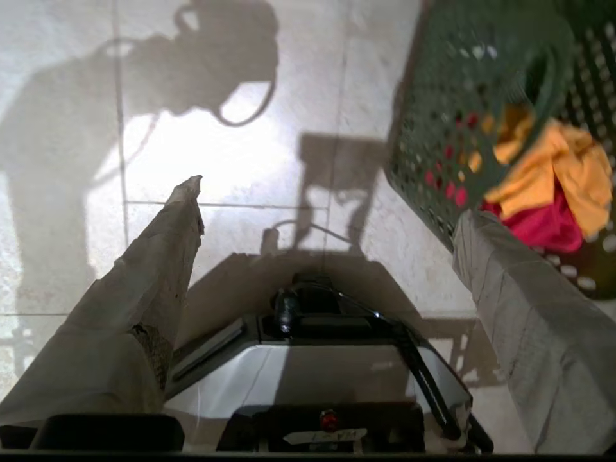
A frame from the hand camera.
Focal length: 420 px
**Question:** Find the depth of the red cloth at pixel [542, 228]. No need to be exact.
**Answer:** About 58 cm.

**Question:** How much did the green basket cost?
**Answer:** Can't tell from the photo.

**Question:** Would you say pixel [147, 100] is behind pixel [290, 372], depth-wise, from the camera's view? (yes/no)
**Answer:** yes

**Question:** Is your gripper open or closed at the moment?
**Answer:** My gripper is open, with its fingers wide apart.

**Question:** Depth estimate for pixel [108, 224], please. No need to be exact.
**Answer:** Close to 69 cm.

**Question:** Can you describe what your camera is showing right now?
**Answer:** I'm looking down at a pale tiled floor with strong shadows cast across it. A dark green plastic basket with holes stands at the right, with orange and red cloth inside. My two gripper fingers, covered in a greyish wrapping, reach in from the lower left and right.

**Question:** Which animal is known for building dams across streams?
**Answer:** Beavers are known for building dams across streams.

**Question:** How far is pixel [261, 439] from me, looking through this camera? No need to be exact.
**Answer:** Depth: 56 cm.

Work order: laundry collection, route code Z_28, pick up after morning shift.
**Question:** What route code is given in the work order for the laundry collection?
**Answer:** The route code is Z_28.

